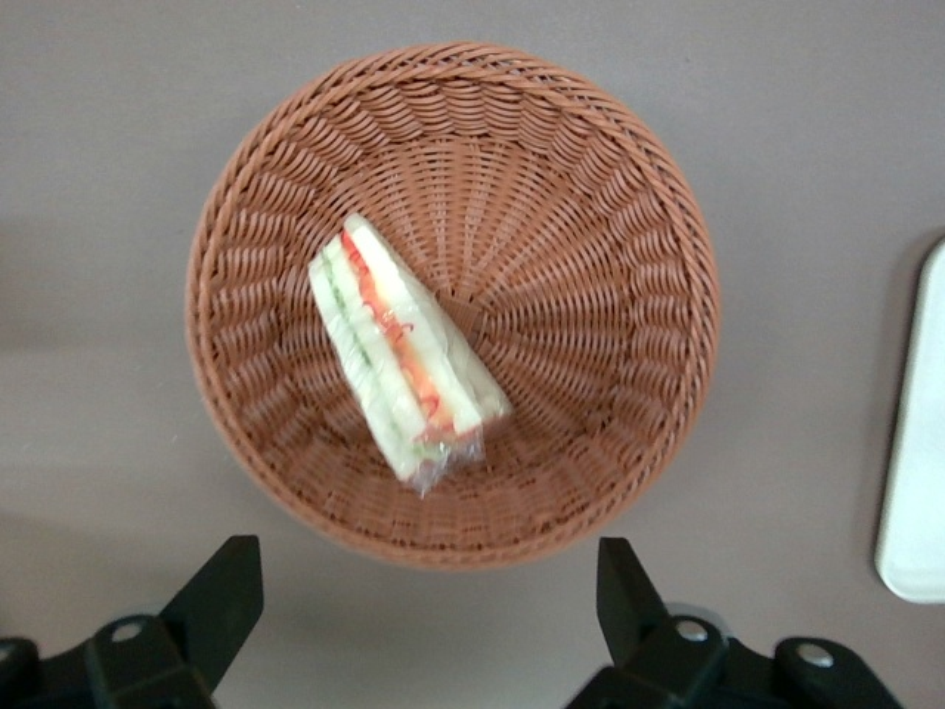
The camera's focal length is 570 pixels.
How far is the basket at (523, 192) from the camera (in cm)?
30.8
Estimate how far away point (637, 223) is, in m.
0.318
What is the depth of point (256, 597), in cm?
14.5
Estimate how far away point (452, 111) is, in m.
0.308
